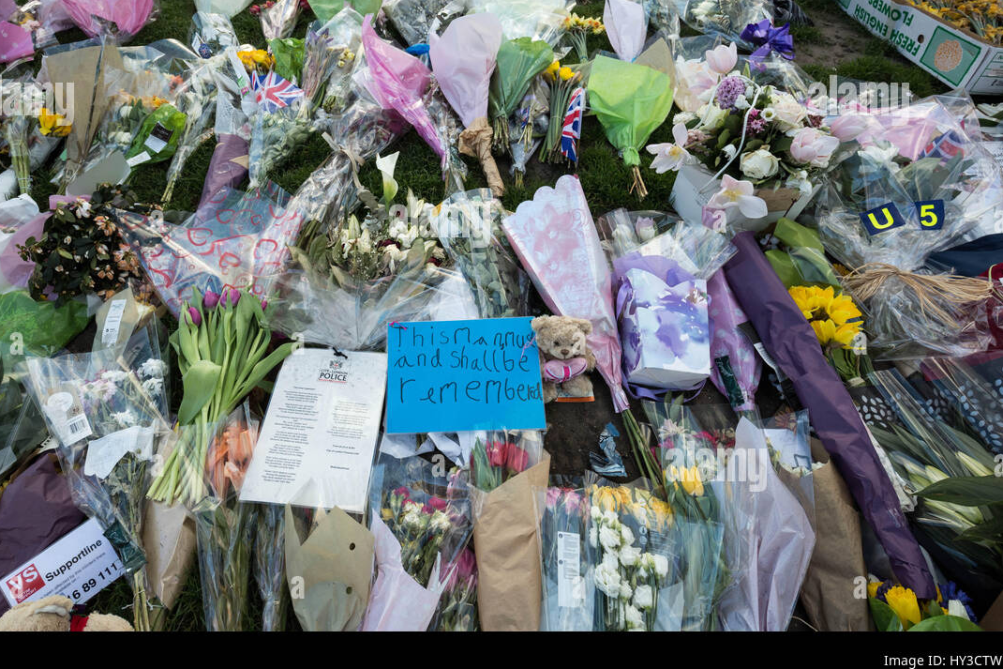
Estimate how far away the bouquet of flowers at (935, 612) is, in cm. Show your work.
Edges: (867, 583), (979, 629)
Physical span ~ 35.2 cm
Span in pixels = sqrt((979 - 867)**2 + (629 - 583)**2) = 121 px
Focal length ~ 580 px
Distance from the camera = focal length * physical span / span in pixels = 580 * 35.2 / 121 = 168.7 cm
